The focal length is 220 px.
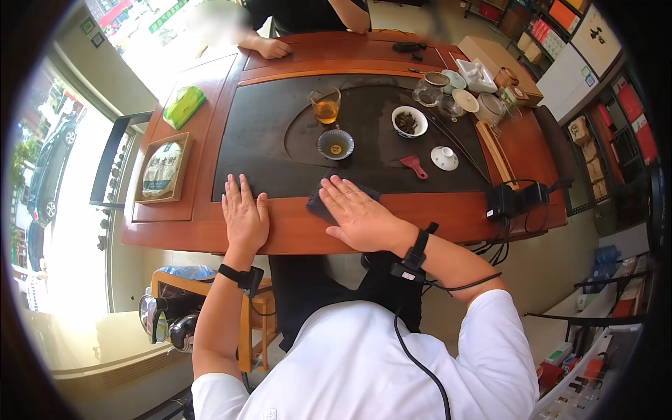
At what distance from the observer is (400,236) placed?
1.237ft

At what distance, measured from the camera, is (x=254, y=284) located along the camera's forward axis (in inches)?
16.56

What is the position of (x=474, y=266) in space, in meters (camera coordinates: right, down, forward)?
(0.245, 0.101, 0.315)

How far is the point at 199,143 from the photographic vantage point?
52.9 centimetres

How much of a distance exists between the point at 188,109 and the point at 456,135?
2.746 ft

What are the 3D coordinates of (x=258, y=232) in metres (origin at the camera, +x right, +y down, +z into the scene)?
(-0.157, 0.047, 0.413)

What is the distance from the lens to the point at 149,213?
459 millimetres

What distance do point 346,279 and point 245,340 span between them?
0.67 meters

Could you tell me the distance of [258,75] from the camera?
1.960 feet

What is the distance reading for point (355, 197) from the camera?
445 mm

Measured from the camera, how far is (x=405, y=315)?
474 mm

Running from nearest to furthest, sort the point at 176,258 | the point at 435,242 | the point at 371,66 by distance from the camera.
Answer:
1. the point at 435,242
2. the point at 371,66
3. the point at 176,258

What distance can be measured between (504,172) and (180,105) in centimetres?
101.0

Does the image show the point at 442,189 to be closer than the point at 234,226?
No

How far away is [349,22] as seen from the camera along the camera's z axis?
1.927 ft

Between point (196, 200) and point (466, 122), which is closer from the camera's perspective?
point (196, 200)

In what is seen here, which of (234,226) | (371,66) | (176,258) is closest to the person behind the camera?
(234,226)

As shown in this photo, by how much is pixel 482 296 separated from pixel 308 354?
308mm

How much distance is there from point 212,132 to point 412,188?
57.9cm

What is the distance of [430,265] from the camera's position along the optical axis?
0.36m

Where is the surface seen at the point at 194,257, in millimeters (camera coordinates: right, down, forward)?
(-905, 308, 1135)

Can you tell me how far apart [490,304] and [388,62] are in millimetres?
757
